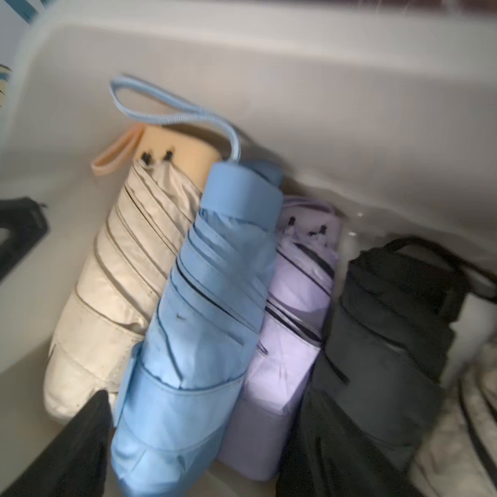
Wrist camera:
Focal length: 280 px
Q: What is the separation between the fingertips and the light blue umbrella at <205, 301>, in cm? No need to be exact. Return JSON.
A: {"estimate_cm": 4}
